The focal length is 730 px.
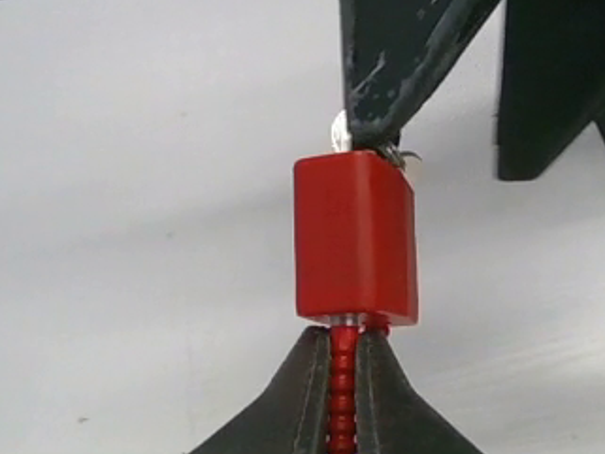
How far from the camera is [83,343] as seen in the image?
388mm

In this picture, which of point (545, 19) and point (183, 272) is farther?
point (183, 272)

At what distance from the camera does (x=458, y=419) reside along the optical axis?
324mm

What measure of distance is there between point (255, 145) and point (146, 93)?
0.315ft

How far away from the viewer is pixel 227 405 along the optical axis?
13.82 inches

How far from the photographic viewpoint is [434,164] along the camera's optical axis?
41.2cm

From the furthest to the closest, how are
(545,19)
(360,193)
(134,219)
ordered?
(134,219) > (545,19) > (360,193)

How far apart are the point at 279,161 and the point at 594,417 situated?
0.735ft

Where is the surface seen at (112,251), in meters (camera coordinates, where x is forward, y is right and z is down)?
(0.421, -0.106, 0.014)

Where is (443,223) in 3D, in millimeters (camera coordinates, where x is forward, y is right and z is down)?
(387, 76, -2)

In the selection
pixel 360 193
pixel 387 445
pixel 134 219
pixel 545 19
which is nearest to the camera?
pixel 387 445

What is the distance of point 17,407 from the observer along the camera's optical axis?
37.3cm

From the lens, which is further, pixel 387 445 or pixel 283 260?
pixel 283 260

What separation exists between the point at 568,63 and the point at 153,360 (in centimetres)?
26.5

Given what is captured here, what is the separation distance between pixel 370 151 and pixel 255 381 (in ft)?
0.761

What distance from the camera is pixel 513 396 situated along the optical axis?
32.5 cm

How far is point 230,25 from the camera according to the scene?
0.517 meters

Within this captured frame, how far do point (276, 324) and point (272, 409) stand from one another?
0.892ft

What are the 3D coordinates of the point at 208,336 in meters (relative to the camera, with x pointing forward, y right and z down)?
(0.375, -0.047, 0.056)

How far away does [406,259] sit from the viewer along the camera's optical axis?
140 millimetres

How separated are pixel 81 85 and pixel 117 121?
0.050 meters

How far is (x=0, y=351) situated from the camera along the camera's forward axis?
15.58 inches

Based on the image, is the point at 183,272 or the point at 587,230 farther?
the point at 183,272
